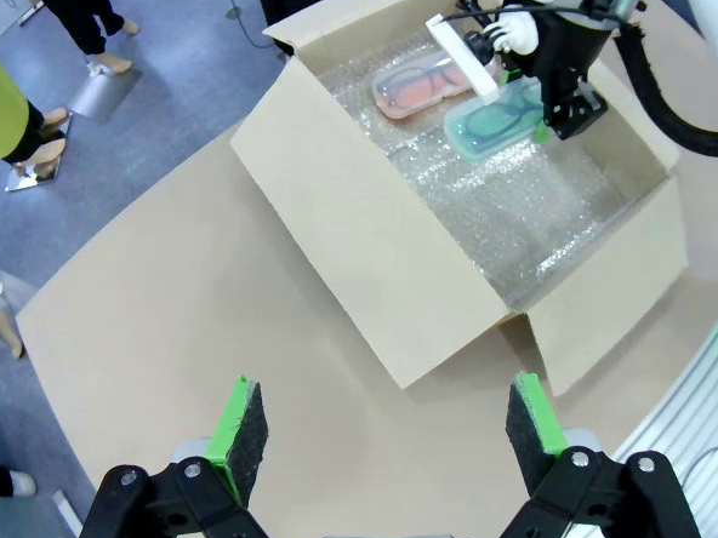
Question: hey which is further back, pixel (226, 263) or pixel (442, 527)
Reply in plain English.
Answer: Pixel (226, 263).

Question: What's the camera depth reading for the bare tan table at (198, 321) in metres? Reply in plain English.
Answer: Its depth is about 0.461 m.

Question: Give me the depth of pixel (52, 195). In metres, please. Reply in plain English.
Answer: That's 1.502 m.

